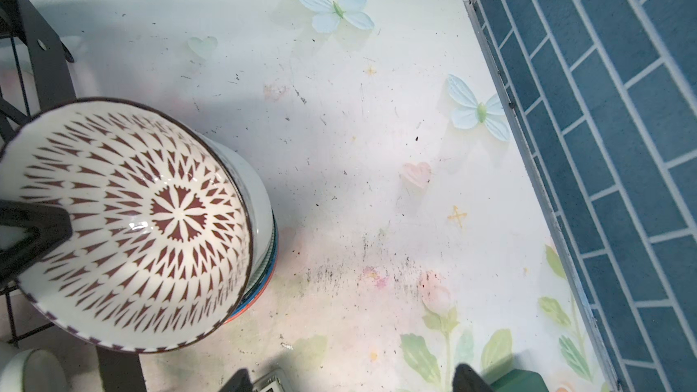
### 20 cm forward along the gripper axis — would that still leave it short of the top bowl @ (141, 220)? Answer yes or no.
no

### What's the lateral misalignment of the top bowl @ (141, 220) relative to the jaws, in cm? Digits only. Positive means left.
12.8

